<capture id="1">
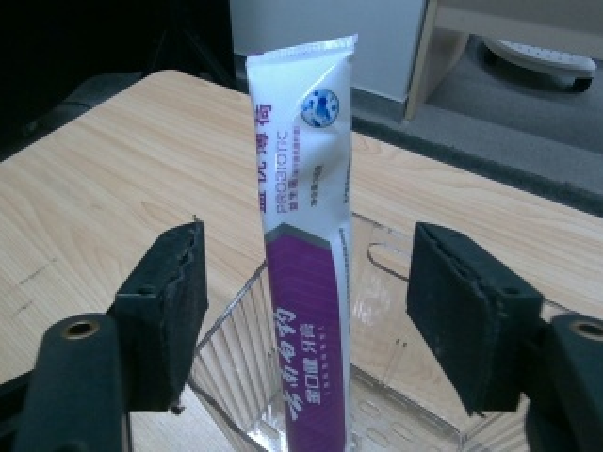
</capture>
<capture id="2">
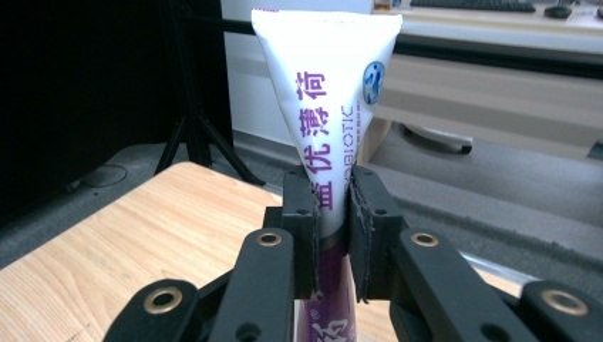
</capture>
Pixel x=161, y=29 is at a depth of 130.8 centimetres.
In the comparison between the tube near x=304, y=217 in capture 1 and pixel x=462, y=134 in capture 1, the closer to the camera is the tube near x=304, y=217 in capture 1.
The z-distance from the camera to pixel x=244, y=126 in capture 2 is 172.1 centimetres.
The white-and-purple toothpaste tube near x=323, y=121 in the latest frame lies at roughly 8.5 centimetres from the camera.
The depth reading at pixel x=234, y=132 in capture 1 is 40.0 centimetres.
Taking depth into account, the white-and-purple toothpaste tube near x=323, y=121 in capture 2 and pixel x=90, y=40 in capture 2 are 135.2 centimetres apart.
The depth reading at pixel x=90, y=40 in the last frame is 110.3 centimetres.
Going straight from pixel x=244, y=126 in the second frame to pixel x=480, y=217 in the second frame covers 123.3 centimetres.
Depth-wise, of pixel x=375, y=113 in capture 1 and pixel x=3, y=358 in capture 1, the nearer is pixel x=3, y=358 in capture 1.
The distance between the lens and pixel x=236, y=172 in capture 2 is 153.4 centimetres.
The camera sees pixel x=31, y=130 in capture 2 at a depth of 106.0 centimetres.
